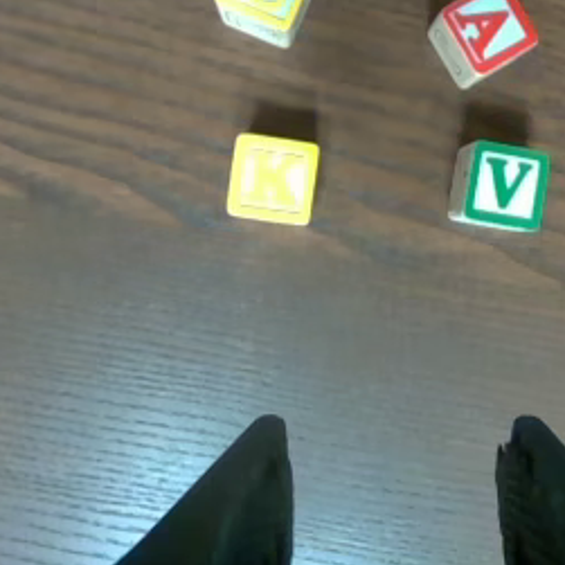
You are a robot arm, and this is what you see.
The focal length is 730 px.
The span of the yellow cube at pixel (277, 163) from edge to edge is 2.9cm.
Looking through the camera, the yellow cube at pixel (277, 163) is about 26.5cm away.
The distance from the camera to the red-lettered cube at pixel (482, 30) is 27.7cm.
